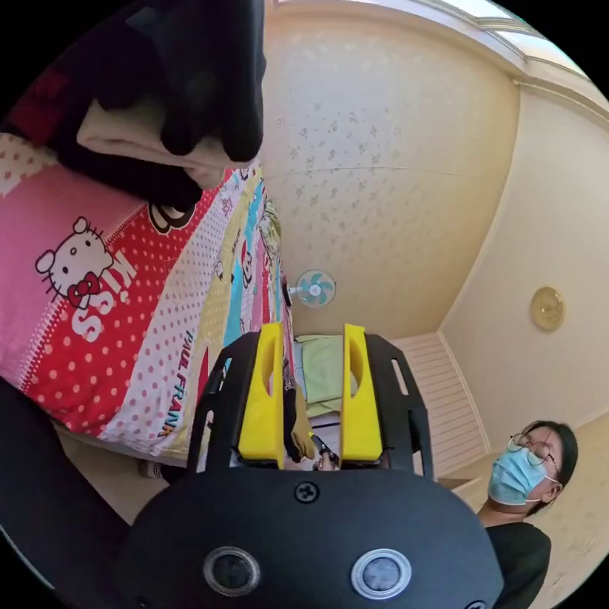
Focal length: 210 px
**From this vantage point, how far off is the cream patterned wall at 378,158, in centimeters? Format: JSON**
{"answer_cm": 153.1}

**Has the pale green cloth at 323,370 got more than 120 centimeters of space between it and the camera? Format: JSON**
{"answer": true}

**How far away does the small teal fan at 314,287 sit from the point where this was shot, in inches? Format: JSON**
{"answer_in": 82.9}

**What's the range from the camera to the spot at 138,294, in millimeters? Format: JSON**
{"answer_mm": 259}

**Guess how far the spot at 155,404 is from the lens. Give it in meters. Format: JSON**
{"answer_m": 0.262}

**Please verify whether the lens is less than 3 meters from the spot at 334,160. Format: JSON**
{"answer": true}

